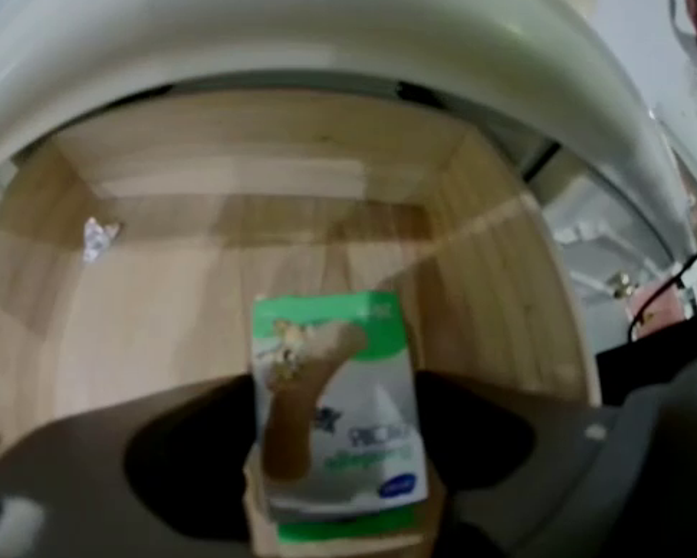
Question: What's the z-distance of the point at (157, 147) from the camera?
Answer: 8.9 centimetres

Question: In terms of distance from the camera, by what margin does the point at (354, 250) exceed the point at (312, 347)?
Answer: 5.0 centimetres

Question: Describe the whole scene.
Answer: A gripper with dark jaws is over an open, light wooden drawer or box. A green and white packet with a dark blue logo is between the jaws, and a small, crumpled silvery item lies in the far left corner. A pale curved surface stretches across the top of the view.

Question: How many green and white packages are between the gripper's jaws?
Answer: One

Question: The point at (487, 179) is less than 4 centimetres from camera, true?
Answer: no

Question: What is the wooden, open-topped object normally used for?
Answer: It is normally used for storing and holding things.

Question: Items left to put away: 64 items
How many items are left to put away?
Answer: There are 64 items left to put away.

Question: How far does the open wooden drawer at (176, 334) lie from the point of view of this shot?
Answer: 9.9 centimetres

